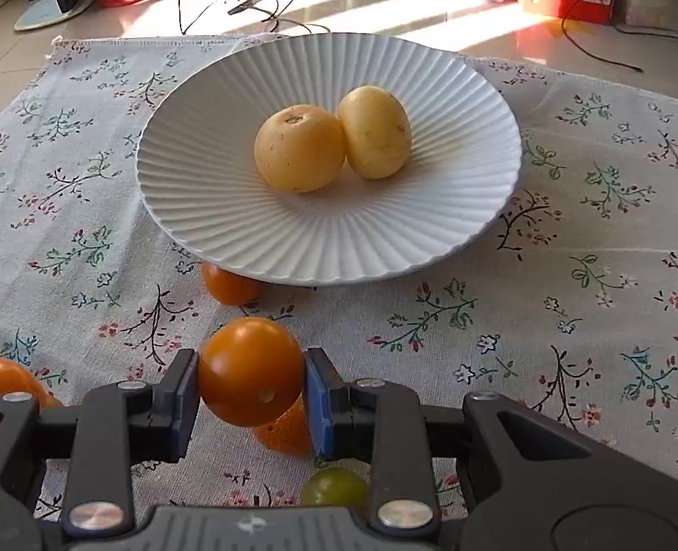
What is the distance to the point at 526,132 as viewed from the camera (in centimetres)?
32.3

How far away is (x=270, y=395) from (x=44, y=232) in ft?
0.768

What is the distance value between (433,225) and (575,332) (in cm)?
8.8

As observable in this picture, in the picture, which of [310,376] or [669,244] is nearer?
[310,376]

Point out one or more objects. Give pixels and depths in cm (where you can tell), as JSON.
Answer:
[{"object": "mandarin", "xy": [286, 431]}, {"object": "plate", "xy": [395, 249], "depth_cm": 23.4}, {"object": "small orange fruit", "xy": [228, 284]}, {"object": "green fruit", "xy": [334, 486], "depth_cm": 18.4}]

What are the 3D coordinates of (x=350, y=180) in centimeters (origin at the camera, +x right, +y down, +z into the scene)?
(0.7, -5.4, 29.8)

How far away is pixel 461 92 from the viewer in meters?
0.301

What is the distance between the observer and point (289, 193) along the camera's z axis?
0.293 meters

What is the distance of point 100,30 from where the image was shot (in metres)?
1.151

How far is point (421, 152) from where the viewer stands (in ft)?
0.977

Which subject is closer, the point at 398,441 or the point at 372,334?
the point at 398,441

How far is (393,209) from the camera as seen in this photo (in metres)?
0.273

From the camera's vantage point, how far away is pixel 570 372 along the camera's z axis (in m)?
0.223

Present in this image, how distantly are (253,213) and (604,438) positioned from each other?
20.5 cm

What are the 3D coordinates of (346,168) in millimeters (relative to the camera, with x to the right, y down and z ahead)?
(5, -63, 304)

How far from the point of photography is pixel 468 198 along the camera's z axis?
0.251m

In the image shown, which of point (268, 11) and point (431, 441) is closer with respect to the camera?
point (431, 441)

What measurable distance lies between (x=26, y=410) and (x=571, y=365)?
8.68 inches
